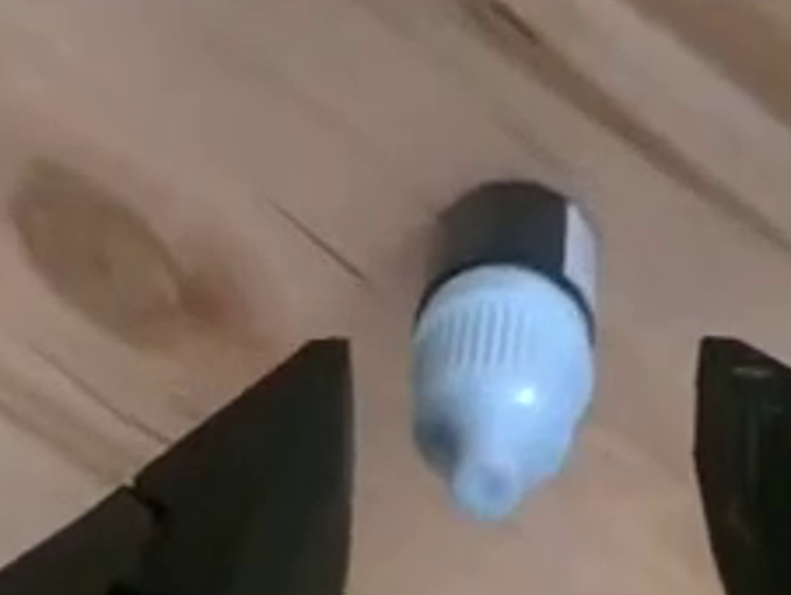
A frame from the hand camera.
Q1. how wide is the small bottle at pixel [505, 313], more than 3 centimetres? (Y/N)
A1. N

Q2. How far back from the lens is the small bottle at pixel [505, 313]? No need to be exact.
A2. About 10 centimetres

